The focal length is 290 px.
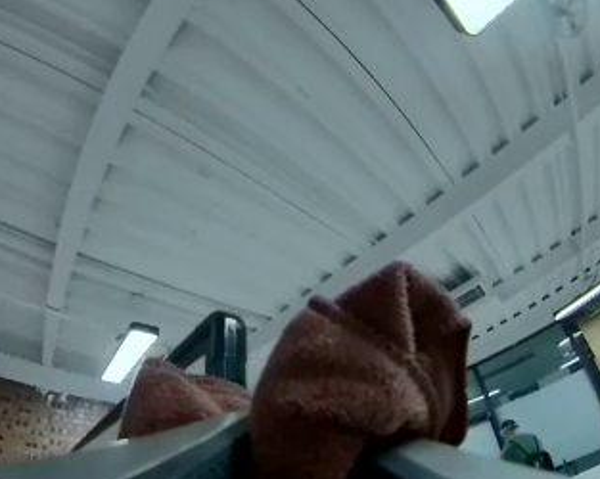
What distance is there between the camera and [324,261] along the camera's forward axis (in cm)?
199.9

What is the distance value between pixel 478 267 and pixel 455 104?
1.69 meters

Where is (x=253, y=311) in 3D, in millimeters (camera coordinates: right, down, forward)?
(-381, 589, 2311)

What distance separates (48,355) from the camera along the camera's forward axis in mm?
2119

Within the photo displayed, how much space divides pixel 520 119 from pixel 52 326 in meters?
3.59

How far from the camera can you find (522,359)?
11.120ft

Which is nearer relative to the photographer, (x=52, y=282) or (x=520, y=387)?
(x=52, y=282)

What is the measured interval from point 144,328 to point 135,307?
583mm

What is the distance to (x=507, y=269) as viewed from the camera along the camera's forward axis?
2528 mm

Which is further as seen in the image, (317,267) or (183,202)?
(317,267)

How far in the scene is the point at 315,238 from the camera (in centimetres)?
182.0

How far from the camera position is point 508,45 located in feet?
3.54

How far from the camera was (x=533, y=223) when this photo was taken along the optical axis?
206.7 cm

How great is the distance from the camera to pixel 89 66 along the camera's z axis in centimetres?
91.7

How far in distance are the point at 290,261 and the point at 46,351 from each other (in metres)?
2.49

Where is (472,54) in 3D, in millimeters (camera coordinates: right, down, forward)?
(784, -870, 1118)

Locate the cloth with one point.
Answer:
(349, 389)

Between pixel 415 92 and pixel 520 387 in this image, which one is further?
pixel 520 387
